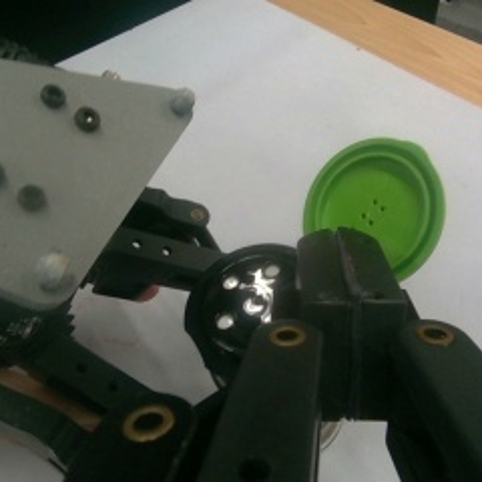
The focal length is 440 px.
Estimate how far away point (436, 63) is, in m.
0.375
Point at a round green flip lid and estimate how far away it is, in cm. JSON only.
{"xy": [386, 195], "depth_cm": 11.9}
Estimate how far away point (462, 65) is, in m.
0.369
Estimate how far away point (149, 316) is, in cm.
23.5
